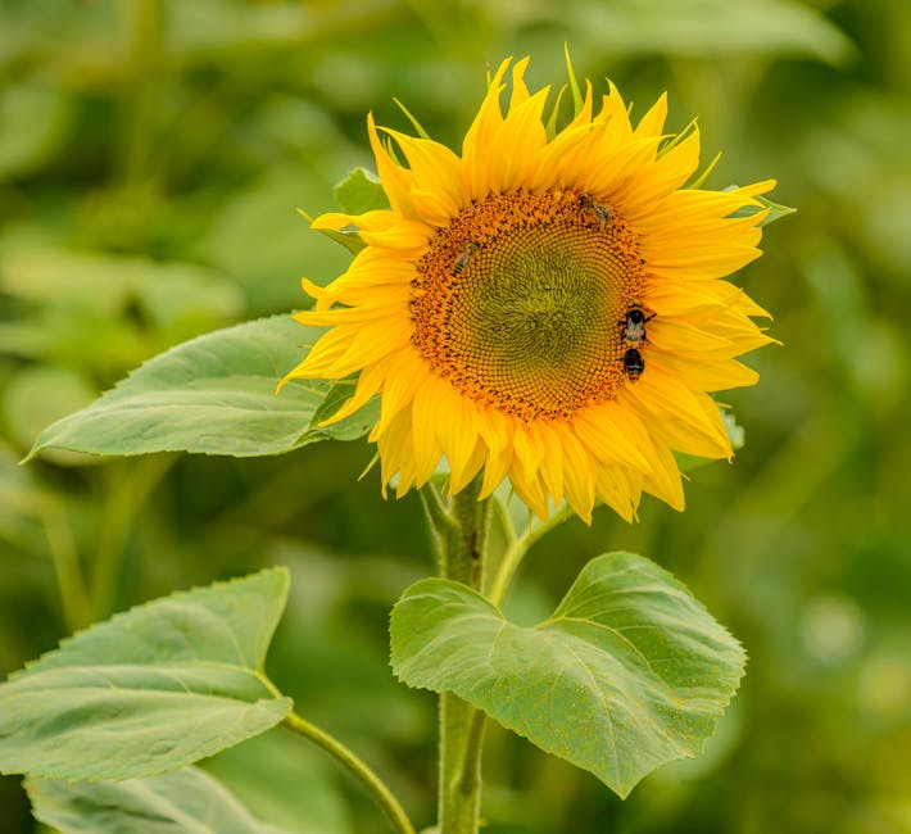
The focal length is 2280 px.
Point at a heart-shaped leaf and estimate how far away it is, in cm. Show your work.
Location: (580, 666)
Edges: (393, 638), (734, 689)
Apparent size = sqrt((734 - 393)**2 + (689 - 638)**2) = 345 px
Real size ~ 13.8 cm
Distance = focal length * real size / apparent size = 2280 * 13.8 / 345 = 91.2 cm
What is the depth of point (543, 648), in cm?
91.7
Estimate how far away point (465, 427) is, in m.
0.942
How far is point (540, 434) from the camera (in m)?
0.959
